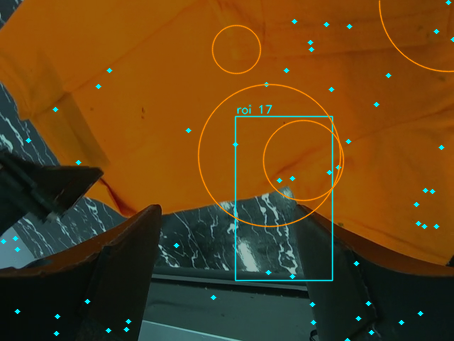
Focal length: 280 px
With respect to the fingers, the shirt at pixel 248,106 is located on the right.
